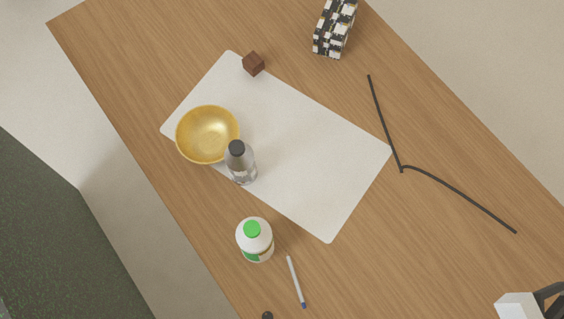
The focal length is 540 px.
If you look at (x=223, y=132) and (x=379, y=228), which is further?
(x=223, y=132)

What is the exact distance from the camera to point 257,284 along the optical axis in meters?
1.017

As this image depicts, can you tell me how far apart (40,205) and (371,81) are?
84.4cm

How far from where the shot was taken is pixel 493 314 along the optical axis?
98.3 cm

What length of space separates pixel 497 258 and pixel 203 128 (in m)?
0.637

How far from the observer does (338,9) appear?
45.42 inches

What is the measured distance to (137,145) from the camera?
1.132 meters

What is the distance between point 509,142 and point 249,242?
138.6cm

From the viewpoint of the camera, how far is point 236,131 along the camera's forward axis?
110.0cm

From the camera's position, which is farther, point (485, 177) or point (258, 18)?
point (258, 18)

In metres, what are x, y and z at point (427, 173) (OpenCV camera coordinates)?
(0.292, 0.027, 1.080)

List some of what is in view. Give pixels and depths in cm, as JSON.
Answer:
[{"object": "bowl", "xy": [205, 133], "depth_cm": 113.1}, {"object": "box", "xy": [334, 28], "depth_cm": 113.7}, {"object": "bottle", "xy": [255, 239], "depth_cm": 92.6}]

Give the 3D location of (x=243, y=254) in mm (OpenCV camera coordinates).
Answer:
(-73, 181, 1022)

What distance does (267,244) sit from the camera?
0.944 metres

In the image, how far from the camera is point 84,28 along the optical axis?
4.086 ft

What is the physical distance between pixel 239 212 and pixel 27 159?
2.502 feet

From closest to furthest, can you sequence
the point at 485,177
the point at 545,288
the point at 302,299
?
the point at 545,288, the point at 302,299, the point at 485,177

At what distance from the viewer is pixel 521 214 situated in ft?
3.442
